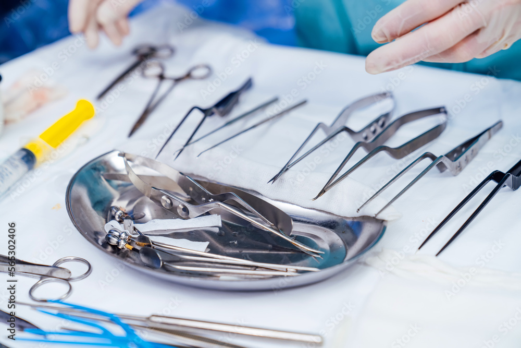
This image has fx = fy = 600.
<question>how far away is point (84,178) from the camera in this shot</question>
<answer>Approx. 460 millimeters.</answer>
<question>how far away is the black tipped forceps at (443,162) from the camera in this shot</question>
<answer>Approx. 447 millimeters.</answer>
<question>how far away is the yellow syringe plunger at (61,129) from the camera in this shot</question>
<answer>Approx. 535 millimeters.</answer>
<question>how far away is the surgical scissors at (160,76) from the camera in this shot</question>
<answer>Approx. 629 millimeters.</answer>
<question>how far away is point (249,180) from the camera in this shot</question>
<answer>Approx. 454 millimeters.</answer>
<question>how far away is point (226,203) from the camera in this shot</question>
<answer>Approx. 423 millimeters.</answer>
